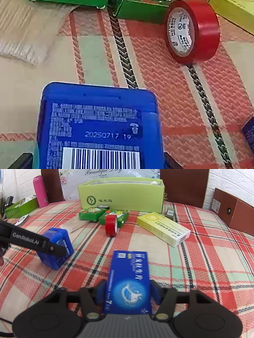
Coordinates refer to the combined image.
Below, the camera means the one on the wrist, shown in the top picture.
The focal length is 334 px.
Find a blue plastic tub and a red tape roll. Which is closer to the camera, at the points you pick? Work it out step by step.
Blue plastic tub: pixel (96, 156), depth ≈ 12.5 cm
Red tape roll: pixel (192, 31), depth ≈ 21.9 cm
Comparison: 12.5 < 21.9
Closer to the camera: blue plastic tub
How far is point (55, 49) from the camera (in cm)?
23.1
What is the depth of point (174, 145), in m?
0.20
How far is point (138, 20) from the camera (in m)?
0.26
